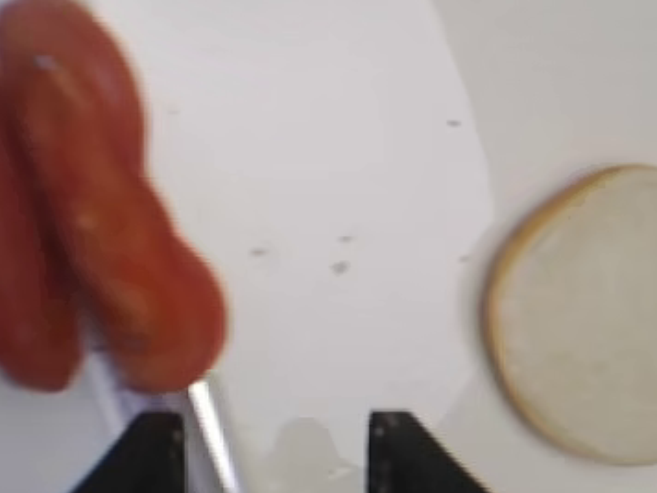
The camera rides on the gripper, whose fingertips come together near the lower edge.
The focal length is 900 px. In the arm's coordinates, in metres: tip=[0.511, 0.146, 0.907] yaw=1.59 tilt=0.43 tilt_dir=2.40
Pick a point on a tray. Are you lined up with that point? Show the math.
Tray: pixel (624, 15)
Going straight down, the gripper lands at: (160, 367)
Gap right in the picture ≈ 0.150 m
Gap up in the picture ≈ 0.092 m
Picture right, in the arm's axes = (cos(yaw), sin(yaw)) = (cos(1.59), sin(1.59)) = (-0.019, 1.000)
Picture up, in the arm's axes = (-sin(yaw), cos(yaw)) = (-1.000, -0.019)
Move = gap right × picture right + gap up × picture up = 0.150 × (-0.019, 1.000) + 0.092 × (-1.000, -0.019) = (-0.095, 0.148) m
Goal = tip + move = (0.511, 0.146) + (-0.095, 0.148) = (0.416, 0.294) m
Length of the move = √((-0.095)² + 0.148²) = 0.176 m
Lined up (within 0.02 m)? 0.176 ≥ 0.02, so no
